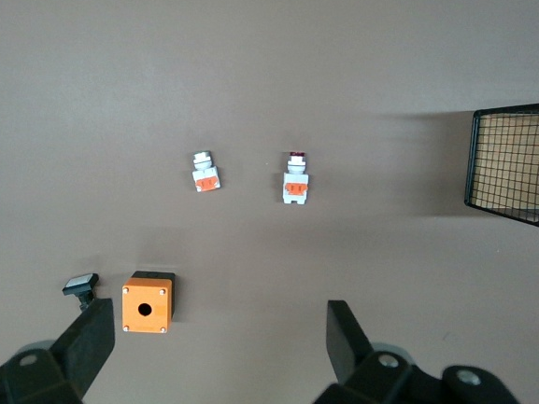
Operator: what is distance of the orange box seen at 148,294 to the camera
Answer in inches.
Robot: The depth is 22.4 inches.
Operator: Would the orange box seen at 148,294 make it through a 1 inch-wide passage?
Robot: no
